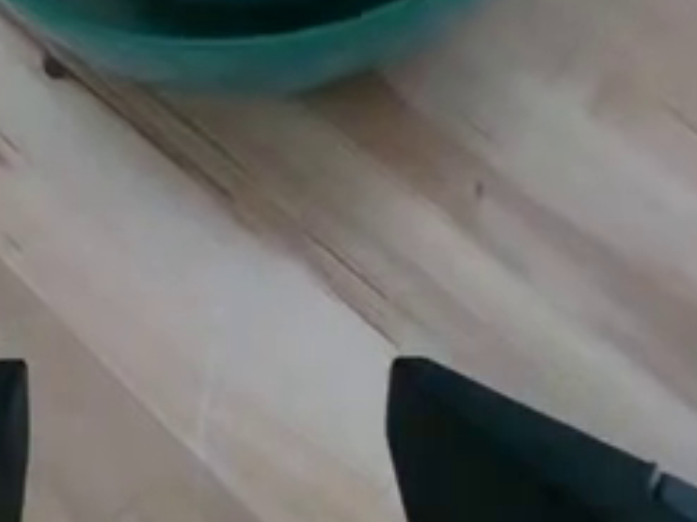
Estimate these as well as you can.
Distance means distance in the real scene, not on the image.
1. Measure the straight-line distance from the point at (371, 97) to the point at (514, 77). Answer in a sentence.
I'd say 3.7 cm.
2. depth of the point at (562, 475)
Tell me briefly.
Roughly 8.1 cm.
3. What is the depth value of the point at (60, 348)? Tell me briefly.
23.3 cm.
